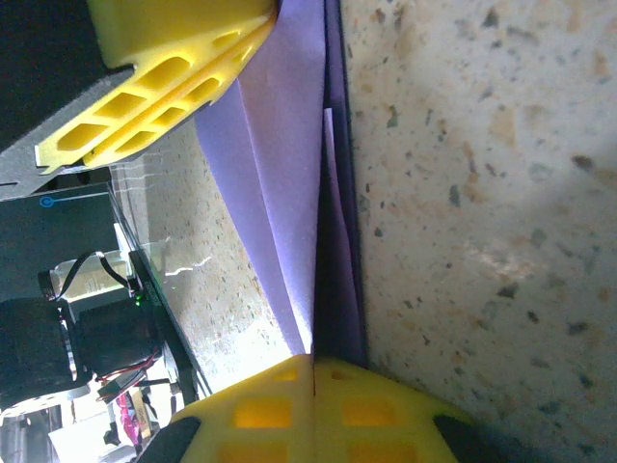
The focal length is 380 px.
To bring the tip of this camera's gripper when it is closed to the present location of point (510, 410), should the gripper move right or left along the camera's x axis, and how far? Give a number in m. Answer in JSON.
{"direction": "right", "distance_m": 0.029}

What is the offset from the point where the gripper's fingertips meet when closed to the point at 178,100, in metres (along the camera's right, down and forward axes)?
(-0.034, -0.068, 0.001)

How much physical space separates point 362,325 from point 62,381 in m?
0.315

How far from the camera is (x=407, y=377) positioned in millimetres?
75

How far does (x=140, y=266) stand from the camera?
0.407 metres

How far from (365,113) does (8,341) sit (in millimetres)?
346

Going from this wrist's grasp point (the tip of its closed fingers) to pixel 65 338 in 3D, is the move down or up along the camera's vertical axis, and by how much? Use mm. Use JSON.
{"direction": "down", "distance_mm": 52}

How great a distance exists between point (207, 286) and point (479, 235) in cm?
16.2

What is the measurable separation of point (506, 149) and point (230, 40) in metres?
0.060

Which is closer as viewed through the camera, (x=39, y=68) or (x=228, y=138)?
(x=39, y=68)

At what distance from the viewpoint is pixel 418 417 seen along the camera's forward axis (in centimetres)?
6.2

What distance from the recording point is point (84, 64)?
0.203 ft

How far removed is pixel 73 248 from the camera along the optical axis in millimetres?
600

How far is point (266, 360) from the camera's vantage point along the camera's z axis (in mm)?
142

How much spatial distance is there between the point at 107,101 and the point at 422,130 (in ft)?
0.190

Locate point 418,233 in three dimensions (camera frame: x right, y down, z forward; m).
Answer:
(0.018, 0.000, 0.064)

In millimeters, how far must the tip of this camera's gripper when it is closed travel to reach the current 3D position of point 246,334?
69

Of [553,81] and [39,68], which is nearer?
[553,81]

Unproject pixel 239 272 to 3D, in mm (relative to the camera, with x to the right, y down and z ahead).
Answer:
(-27, 14, 146)

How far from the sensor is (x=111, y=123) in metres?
0.081

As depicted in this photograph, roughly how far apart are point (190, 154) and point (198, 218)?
3.1 centimetres

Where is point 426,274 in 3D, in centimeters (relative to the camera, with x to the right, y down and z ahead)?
(2.0, 0.7, 6.4)

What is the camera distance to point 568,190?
0.141 feet

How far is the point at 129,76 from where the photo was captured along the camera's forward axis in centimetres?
6.7

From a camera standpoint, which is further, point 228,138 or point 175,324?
point 175,324

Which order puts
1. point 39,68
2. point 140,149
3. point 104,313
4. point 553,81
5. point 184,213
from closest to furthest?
point 553,81, point 39,68, point 140,149, point 184,213, point 104,313

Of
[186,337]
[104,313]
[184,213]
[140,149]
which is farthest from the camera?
[104,313]
